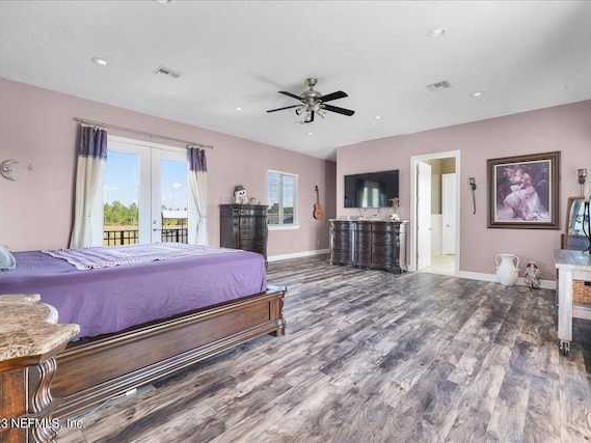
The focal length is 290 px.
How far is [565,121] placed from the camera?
4.34 meters

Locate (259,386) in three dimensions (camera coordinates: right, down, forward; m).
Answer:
(-0.25, 1.13, 2.02)

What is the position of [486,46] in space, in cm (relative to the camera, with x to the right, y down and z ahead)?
(189, -173, 285)

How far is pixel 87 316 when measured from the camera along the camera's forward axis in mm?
1774

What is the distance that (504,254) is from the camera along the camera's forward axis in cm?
471

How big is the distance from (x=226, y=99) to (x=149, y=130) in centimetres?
167

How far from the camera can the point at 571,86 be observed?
3.73 metres

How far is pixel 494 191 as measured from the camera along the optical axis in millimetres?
4951

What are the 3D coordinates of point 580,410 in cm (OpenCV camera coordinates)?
(170, 113, 172)

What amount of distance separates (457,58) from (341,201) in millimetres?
4288

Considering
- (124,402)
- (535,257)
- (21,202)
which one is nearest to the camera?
(124,402)

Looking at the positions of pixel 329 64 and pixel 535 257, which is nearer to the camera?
pixel 329 64

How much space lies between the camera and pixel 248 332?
8.47ft

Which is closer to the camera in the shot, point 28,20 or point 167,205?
point 28,20

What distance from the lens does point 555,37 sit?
2697 mm

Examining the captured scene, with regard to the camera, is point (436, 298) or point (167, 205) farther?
point (167, 205)

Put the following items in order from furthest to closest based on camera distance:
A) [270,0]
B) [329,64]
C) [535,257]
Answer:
[535,257]
[329,64]
[270,0]

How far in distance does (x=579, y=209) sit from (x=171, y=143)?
21.4ft

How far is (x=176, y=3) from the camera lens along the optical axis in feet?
7.81

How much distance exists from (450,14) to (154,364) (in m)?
3.55

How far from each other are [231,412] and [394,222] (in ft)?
15.7

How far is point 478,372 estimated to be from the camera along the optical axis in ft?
7.02

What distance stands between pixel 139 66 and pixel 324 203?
615 cm
